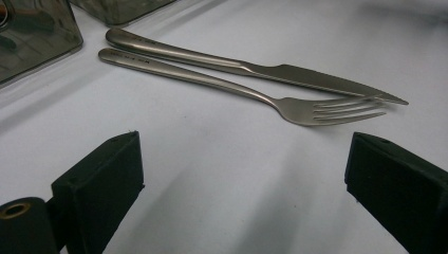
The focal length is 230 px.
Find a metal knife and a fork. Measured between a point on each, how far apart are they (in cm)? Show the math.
Metal knife: at (294, 75), depth ≈ 17.6 cm
Fork: at (306, 113), depth ≈ 15.7 cm
Gap in the image plane ≈ 3.0 cm
Depth gap = 17.6 - 15.7 = 1.9 cm
Distance = √(gap in the image plane² + depth gap²) = √(3.0² + 1.9²) = 3.6 cm
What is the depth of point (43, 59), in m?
0.149
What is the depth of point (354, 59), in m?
0.210
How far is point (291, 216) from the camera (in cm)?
11.7
